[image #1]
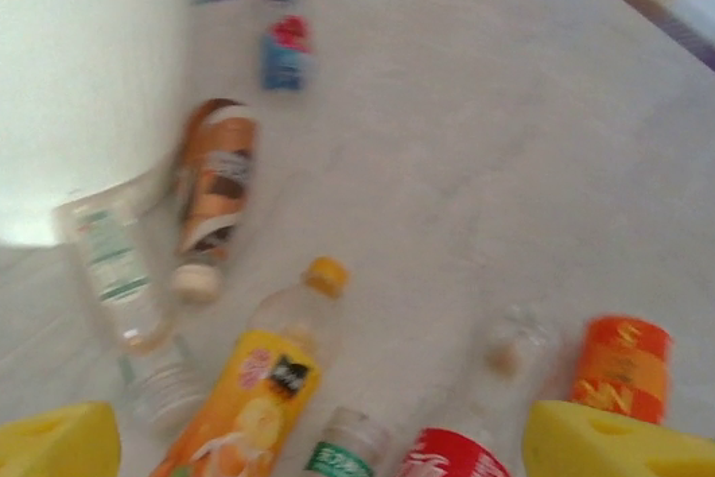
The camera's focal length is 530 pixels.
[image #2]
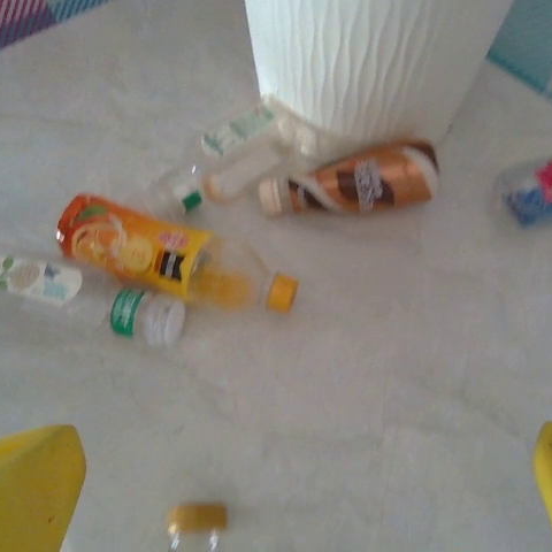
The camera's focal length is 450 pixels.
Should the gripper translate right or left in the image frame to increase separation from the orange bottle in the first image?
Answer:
left
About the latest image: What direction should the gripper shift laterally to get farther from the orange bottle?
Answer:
right
